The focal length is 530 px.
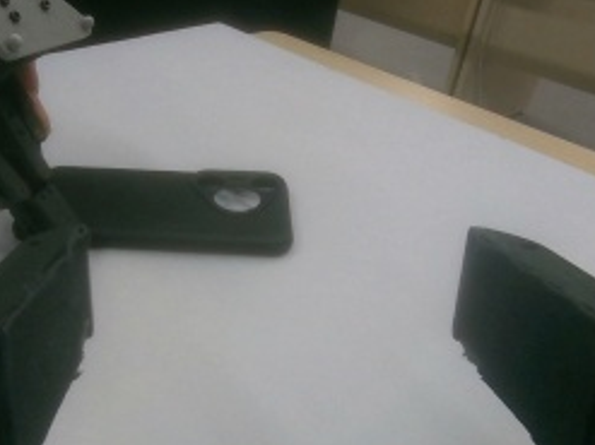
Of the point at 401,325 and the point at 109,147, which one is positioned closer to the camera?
the point at 401,325

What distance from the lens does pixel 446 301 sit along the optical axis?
29.3 centimetres

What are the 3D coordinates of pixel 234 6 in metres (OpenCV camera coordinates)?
(-0.174, -0.594, 1.422)

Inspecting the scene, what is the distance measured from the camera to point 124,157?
37.6cm

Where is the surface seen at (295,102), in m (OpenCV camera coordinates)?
(-0.004, -0.112, 0.492)

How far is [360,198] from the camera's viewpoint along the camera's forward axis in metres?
0.368

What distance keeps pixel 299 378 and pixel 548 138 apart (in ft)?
1.323

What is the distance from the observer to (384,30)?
1.946 metres

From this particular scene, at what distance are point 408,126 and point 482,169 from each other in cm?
8.1

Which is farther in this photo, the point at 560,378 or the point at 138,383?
the point at 138,383

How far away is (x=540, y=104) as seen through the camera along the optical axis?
1858 mm

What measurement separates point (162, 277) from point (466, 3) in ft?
5.599

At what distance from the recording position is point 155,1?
1.223 m

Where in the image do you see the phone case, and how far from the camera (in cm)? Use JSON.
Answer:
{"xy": [181, 212], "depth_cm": 31.4}

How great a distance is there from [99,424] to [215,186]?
178mm

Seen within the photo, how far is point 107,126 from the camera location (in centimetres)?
41.5

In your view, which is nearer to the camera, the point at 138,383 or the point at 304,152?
the point at 138,383

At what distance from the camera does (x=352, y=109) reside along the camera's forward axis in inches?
19.36
